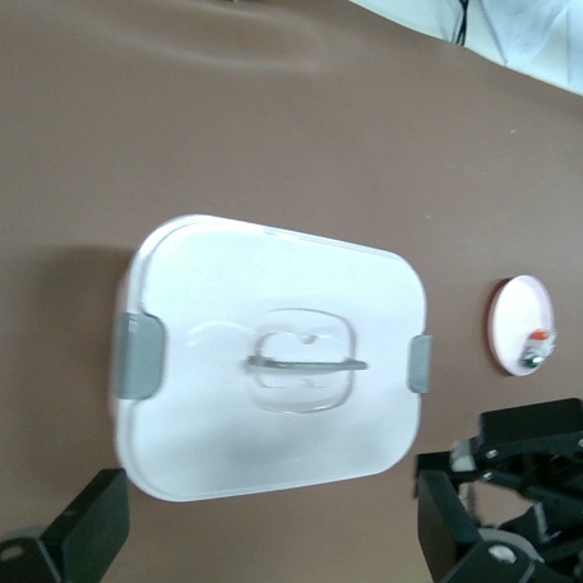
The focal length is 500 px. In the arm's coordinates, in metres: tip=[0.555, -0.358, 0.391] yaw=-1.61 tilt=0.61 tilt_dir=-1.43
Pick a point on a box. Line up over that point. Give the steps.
Box: pixel (211, 292)
Spot straight below the gripper: (69, 383)
Offset right in the image: about 0.085 m
Offset up in the image: about 0.082 m
Image right, in the arm's axes = (cos(yaw), sin(yaw)) = (cos(-1.61), sin(-1.61)) = (-0.039, -0.999)
Image up, in the arm's axes = (-sin(yaw), cos(yaw)) = (0.999, -0.039)
Move = offset right * image right + offset up * image up = 0.085 * (-0.039, -0.999) + 0.082 * (0.999, -0.039) = (0.079, -0.088) m
Goal = tip + move = (0.555, -0.358) + (0.079, -0.088) = (0.634, -0.446) m
Length of the move = sqrt(0.079^2 + (-0.088)^2) = 0.118 m
Lined up to begin with (within 0.02 m)? 0.118 >= 0.02, so no
